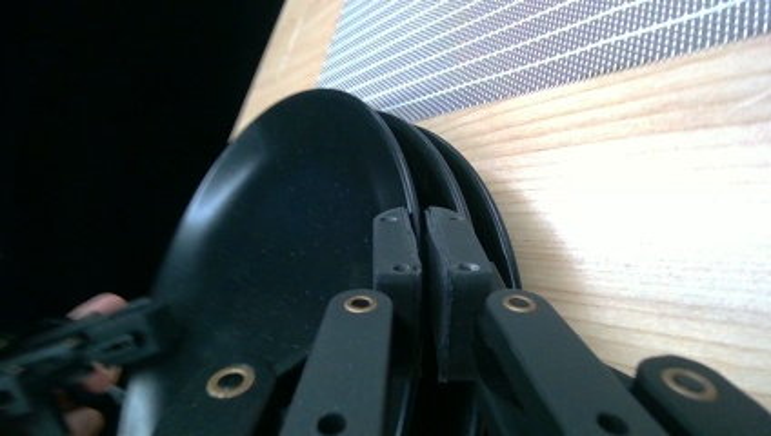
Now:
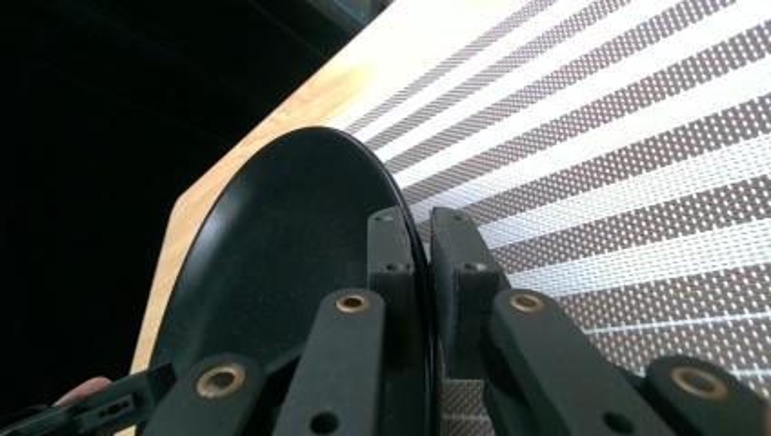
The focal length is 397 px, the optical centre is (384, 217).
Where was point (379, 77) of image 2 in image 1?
out of view
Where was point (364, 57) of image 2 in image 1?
out of view
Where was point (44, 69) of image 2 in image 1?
out of view
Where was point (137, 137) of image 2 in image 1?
out of view
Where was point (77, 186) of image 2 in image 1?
out of view
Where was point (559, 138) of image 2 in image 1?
out of view
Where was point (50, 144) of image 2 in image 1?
out of view
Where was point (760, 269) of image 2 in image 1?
out of view
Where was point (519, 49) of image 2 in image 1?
out of view
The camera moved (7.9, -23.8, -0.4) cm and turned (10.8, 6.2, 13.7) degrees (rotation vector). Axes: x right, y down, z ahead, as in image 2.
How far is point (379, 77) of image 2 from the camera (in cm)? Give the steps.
Match in image 1: out of view, so can't triangulate
Depth by eye ≈ 25.8 cm
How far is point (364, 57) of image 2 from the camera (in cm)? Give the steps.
Match in image 1: out of view, so can't triangulate
Depth by eye ≈ 28.1 cm
